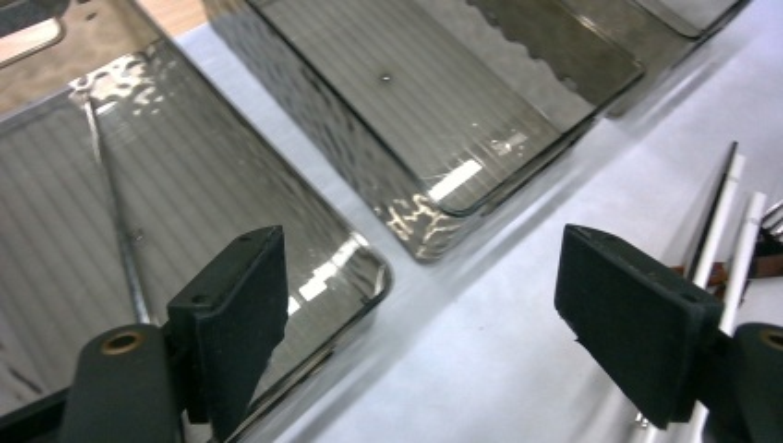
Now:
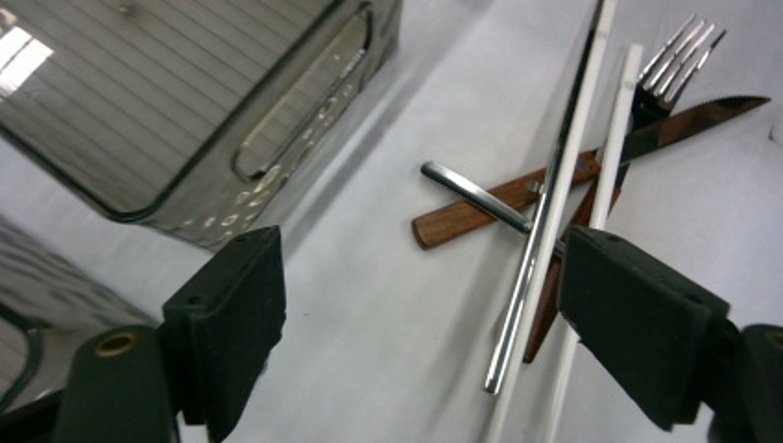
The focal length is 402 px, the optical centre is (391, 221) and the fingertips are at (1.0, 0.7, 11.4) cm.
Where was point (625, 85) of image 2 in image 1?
[750, 220]
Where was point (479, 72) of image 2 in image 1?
[631, 183]
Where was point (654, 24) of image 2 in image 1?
[773, 181]
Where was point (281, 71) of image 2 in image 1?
[542, 156]
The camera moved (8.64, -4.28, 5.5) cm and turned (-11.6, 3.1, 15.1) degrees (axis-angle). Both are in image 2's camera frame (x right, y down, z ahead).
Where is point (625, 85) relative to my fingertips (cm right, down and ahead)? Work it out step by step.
Match in image 1: (750, 220)
Lens distortion: small
With the camera's turn undone = (750, 220) rotated by (11.6, -3.1, -15.1) degrees = (704, 49)
Parallax in x = 704 − 625 = 79 px
Pixels from centre = 704 − 391 = 313 px
Depth = (focal length × move right − pixels from centre × move ahead) ÷ parallax = (402 × 8.64 − 313 × 5.5) ÷ 79 = (3473.28 − 1721.5) ÷ 79 = 1751.78 ÷ 79 = 22.2 cm
Right of the camera = (x − centre x) × depth ÷ focal length = (625 − 391) × 22.2 ÷ 402 = 12.9 cm
Down from the camera = (y − centre y) × depth ÷ focal length = (85 − 221) × 22.2 ÷ 402 = -7.5 cm
Offset = (right, down, depth) − fingertips = (12.9, -7.5, 22.2) − (1.0, 0.7, 11.4) = (11.9, -8.2, 10.8) cm
Between the fingers? no
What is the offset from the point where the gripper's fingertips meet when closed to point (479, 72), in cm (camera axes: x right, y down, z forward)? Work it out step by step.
Match in image 1: (631, 183)
Lens distortion: small
With the camera's turn undone = (631, 183) rotated by (11.6, -3.1, -15.1) degrees = (586, 40)
Parallax in x = 586 − 479 = 107 px
Pixels from centre = 586 − 391 = 195 px
Depth = (focal length × move right − pixels from centre × move ahead) ÷ parallax = (402 × 8.64 − 195 × 5.5) ÷ 107 = (3473.28 − 1072.5) ÷ 107 = 2400.78 ÷ 107 = 22.4 cm
Right of the camera = (x − centre x) × depth ÷ focal length = (479 − 391) × 22.4 ÷ 402 = 4.9 cm
Down from the camera = (y − centre y) × depth ÷ focal length = (72 − 221) × 22.4 ÷ 402 = -8.3 cm
Offset = (right, down, depth) − fingertips = (4.9, -8.3, 22.4) − (1.0, 0.7, 11.4) = (3.9, -9.0, 11.0) cm
Between the fingers? no
